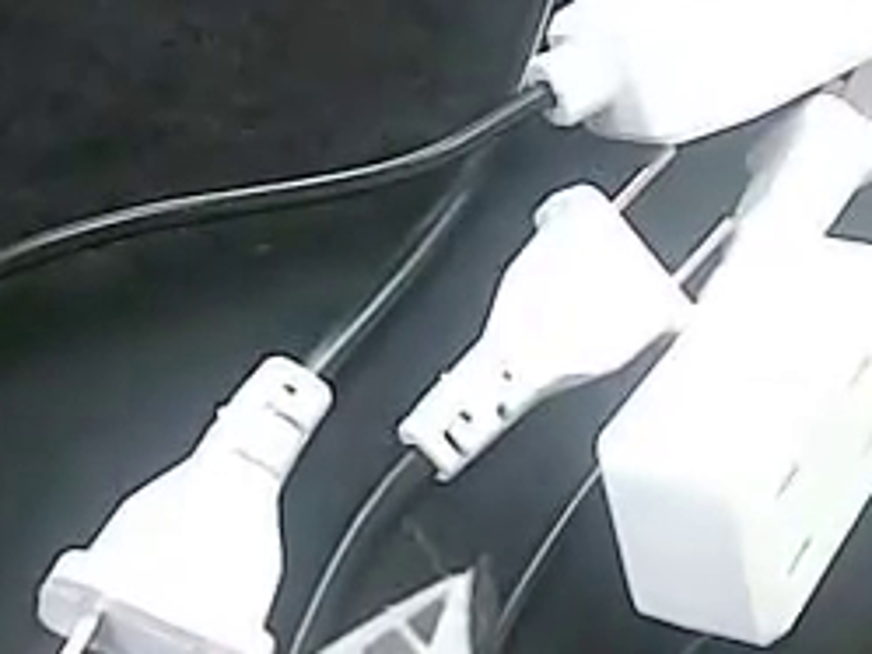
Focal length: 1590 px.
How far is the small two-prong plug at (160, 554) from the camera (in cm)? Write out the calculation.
True size ≈ 2.0 cm
Edge pixels: (91, 539), (279, 582)
Size in pixels = √((279 − 91)² + (582 − 539)²) = 193 px
Distance = focal length × true size ÷ size in pixels = 1590 × 2.0 ÷ 193 = 16.5 cm
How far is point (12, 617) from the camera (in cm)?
16.9
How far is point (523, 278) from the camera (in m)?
0.198
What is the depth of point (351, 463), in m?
0.190
